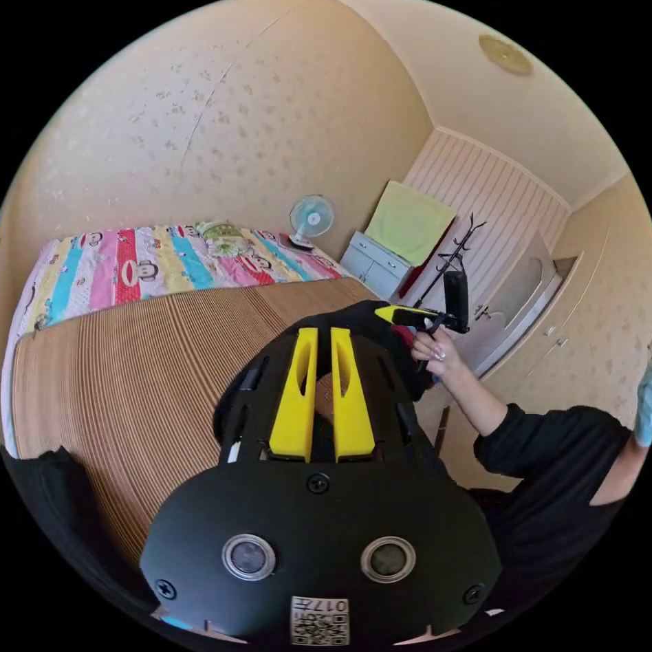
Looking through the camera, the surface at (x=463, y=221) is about 180.6cm away.
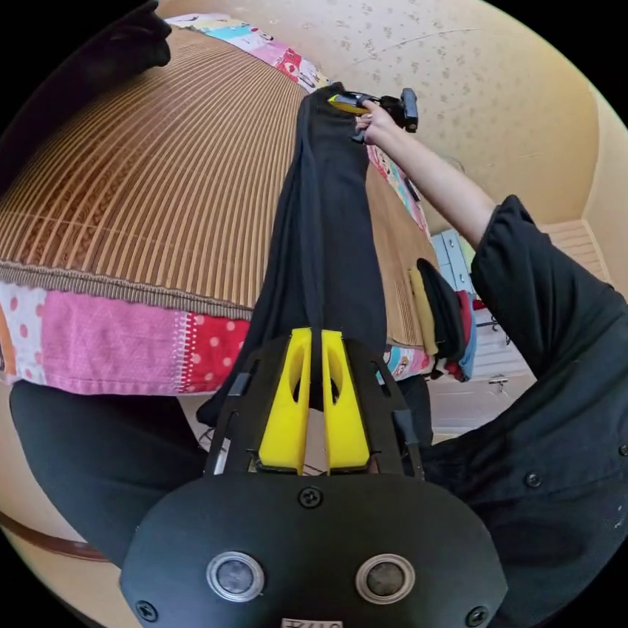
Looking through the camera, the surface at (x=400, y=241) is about 79.5cm away.
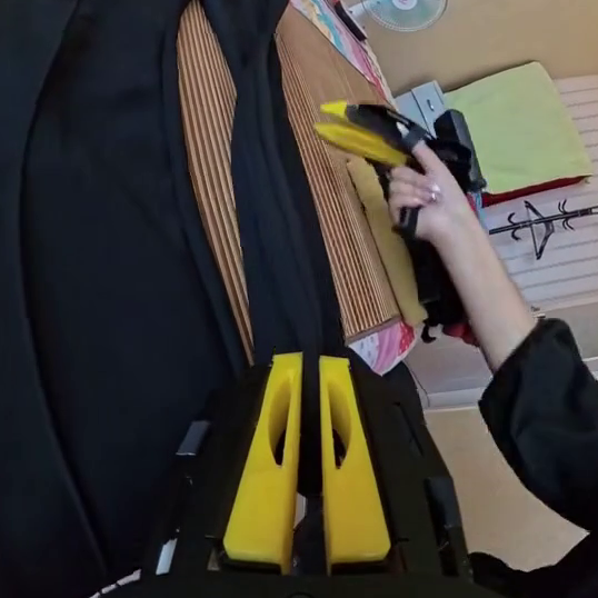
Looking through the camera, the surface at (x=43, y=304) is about 14.1cm away.
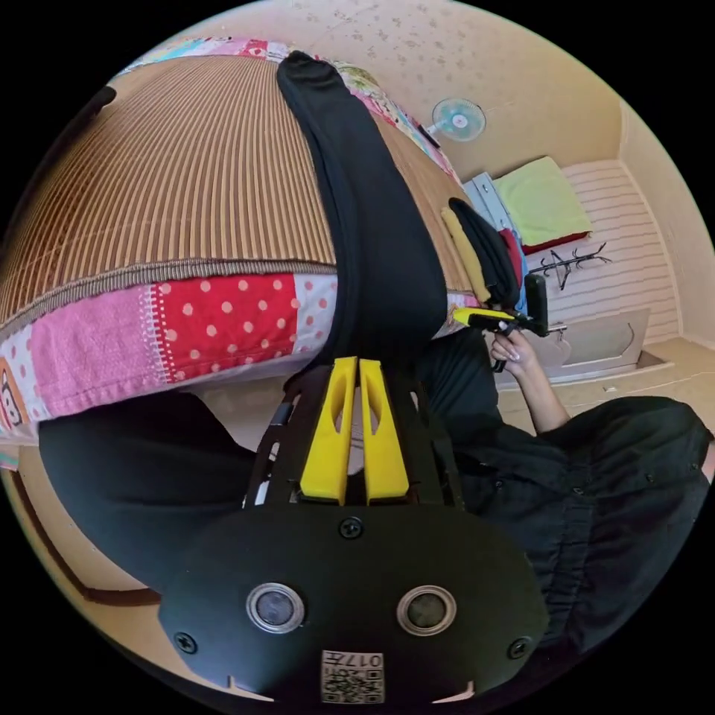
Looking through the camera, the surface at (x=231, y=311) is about 15.2cm away.
